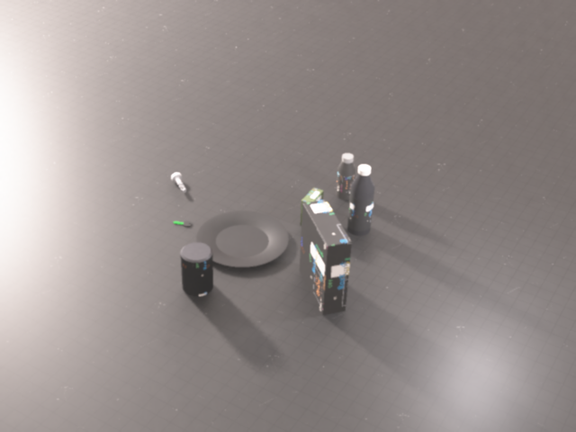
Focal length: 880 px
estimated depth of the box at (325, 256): 6ft
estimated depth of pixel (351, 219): 7ft
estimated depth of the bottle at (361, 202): 7ft
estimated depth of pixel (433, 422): 6ft
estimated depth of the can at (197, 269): 7ft
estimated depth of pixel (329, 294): 7ft
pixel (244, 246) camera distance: 7ft
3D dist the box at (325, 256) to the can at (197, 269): 1ft
